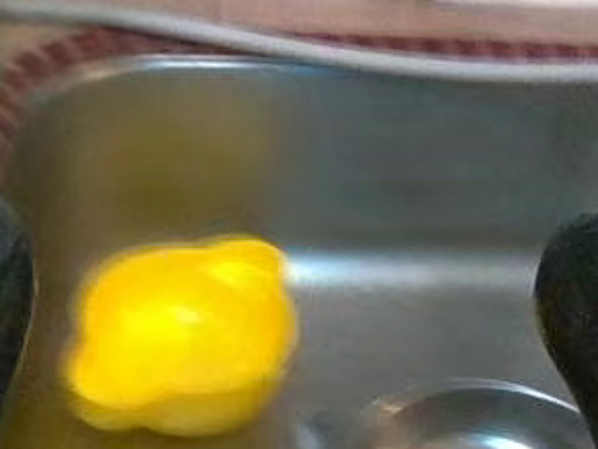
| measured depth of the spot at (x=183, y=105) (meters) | 0.443 |
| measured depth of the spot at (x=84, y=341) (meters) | 0.395 |
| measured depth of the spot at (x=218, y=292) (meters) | 0.447 |
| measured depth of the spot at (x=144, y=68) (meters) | 0.428 |
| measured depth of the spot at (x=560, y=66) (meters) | 0.455 |
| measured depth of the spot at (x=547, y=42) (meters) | 0.483 |
